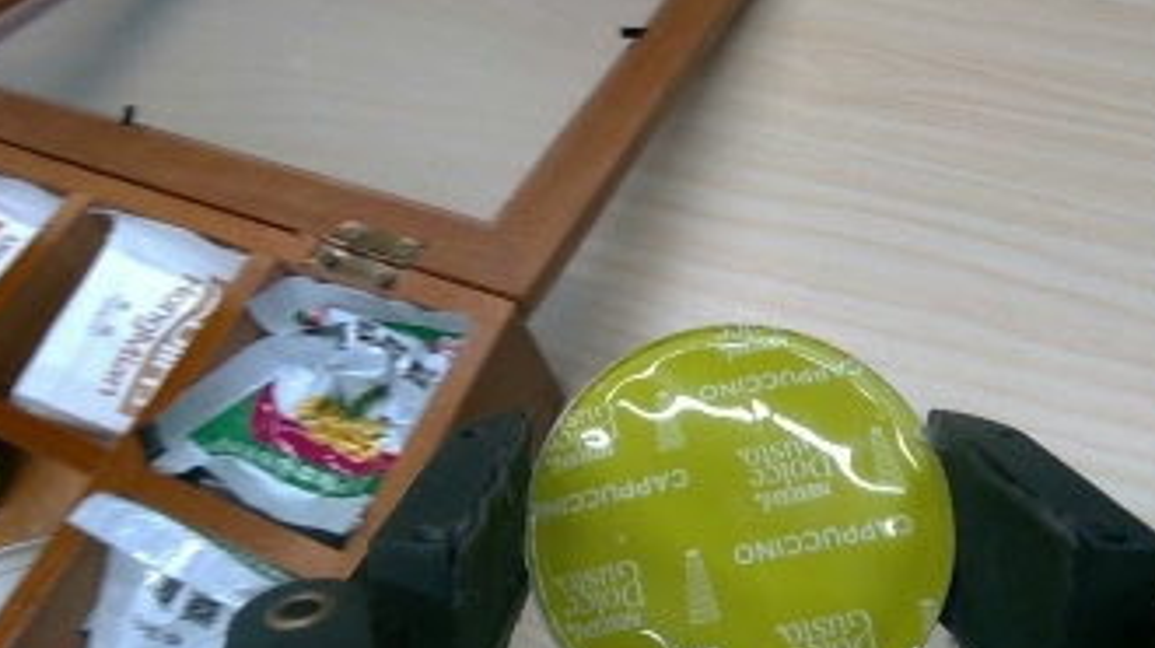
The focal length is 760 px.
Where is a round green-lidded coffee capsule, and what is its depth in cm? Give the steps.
Location: (740, 527)
Edges: (530, 534), (950, 534)
Size in the image = 950 - 530 = 420 px
True size ≈ 4.9 cm
Depth = focal length × true size / size in the image = 760 × 4.9 / 420 = 8.9 cm
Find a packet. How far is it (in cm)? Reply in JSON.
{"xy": [8, 208], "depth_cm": 21.8}
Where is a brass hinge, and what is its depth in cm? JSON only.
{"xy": [369, 253], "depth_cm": 17.9}
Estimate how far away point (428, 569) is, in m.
0.069
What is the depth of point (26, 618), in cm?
15.1
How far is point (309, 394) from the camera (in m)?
0.170
